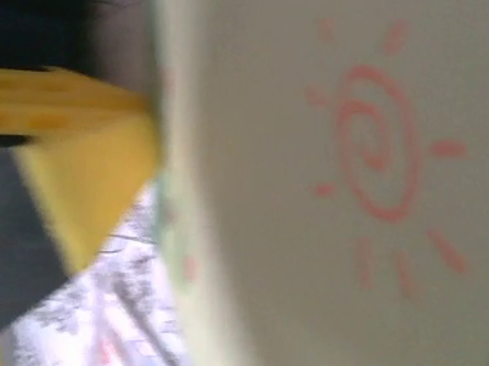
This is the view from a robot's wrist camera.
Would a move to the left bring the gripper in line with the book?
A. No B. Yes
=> A
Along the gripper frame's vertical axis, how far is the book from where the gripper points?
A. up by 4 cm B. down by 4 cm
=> A
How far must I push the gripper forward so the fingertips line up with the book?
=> 2 cm
